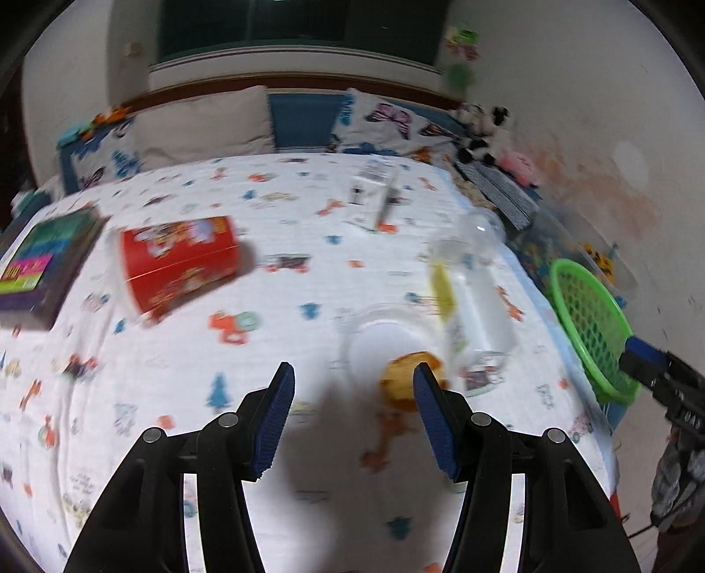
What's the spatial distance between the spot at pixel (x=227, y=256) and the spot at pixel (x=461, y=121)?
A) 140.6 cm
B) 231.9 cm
A
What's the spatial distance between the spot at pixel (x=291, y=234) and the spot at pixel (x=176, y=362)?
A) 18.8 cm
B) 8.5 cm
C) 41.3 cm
A
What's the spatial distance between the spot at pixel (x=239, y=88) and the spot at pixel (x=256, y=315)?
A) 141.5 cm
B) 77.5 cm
A
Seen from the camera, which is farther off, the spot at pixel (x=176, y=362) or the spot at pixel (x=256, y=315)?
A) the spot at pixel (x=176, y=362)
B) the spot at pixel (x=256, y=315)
B
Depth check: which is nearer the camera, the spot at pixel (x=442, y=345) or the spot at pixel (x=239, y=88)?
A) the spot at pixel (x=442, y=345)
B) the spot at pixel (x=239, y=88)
A
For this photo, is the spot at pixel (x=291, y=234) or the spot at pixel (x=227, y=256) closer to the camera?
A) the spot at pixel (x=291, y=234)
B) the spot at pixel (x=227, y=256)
B
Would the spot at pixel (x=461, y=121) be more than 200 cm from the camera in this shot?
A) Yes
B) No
B
